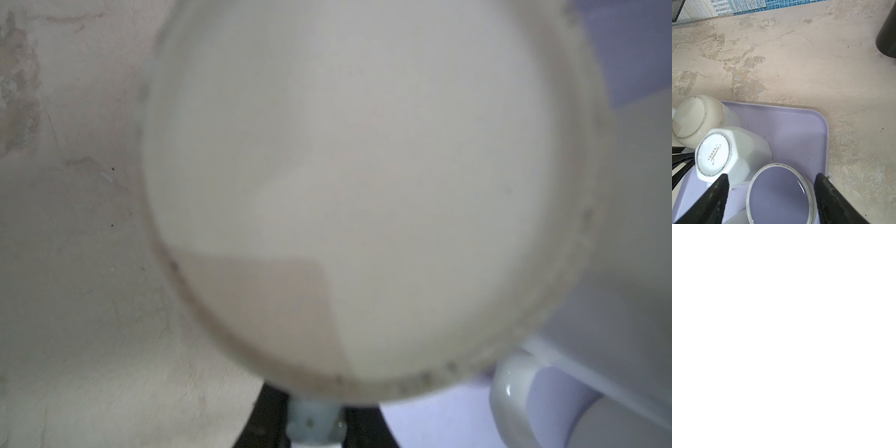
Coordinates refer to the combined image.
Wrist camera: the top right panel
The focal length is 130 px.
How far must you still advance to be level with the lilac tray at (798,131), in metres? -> 0.136 m
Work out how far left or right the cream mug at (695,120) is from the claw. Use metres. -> Left: 0.116 m
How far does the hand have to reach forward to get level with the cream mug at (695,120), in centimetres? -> 10.8 cm
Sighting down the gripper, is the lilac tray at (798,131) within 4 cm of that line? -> No
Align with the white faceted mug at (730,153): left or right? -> Left
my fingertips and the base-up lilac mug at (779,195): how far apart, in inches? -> 2.3 in
